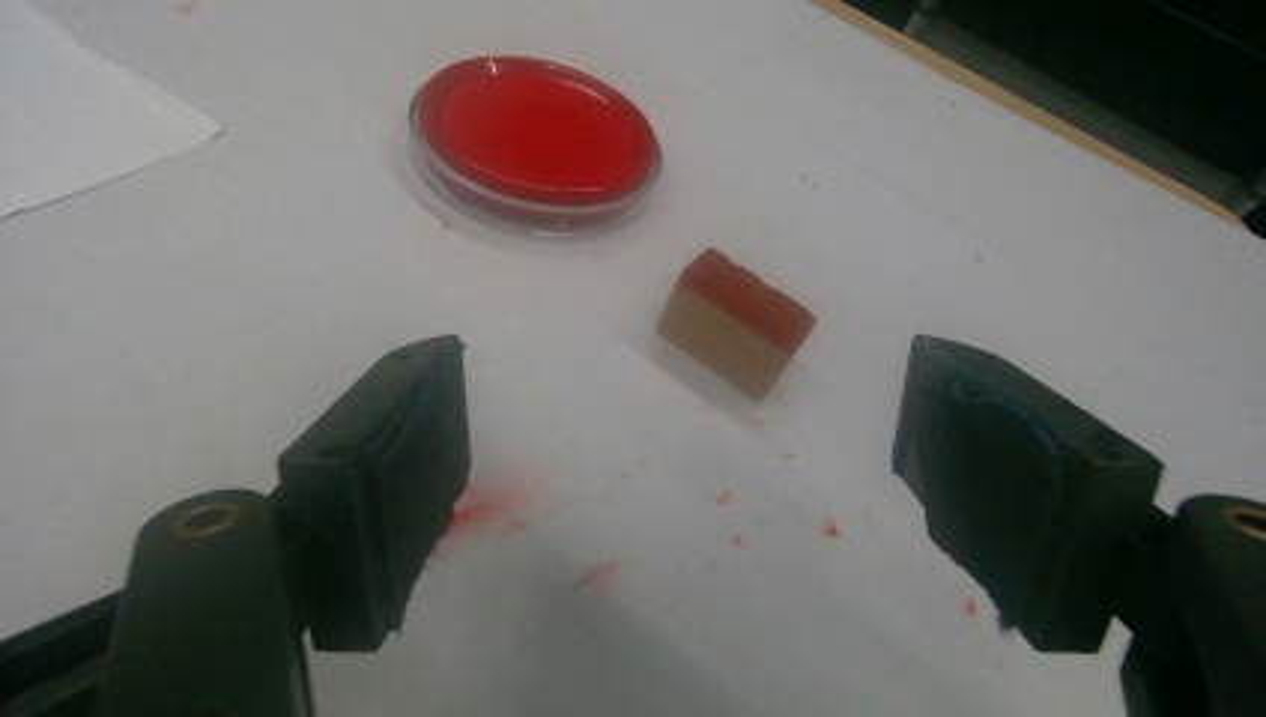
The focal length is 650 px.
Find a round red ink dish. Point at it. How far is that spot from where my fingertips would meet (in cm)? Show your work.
Where the fingertips would meet: at (683, 396), depth ~ 11.2 cm
Round red ink dish: at (538, 159), depth ~ 19.5 cm
Forward = object depth - fingertip depth = 19.5 - 11.2 = 8.3 cm
Right of the fingertips ~ -3.7 cm
Down from the fingertips ~ -6.6 cm
Distance = sqrt(forward**2 + right**2 + down**2) = sqrt(8.3**2 + (-3.7)**2 + (-6.6)**2) = 11.2 cm
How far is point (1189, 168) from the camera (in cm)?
134.7
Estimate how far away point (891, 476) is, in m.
0.173
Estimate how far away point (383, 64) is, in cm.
23.0
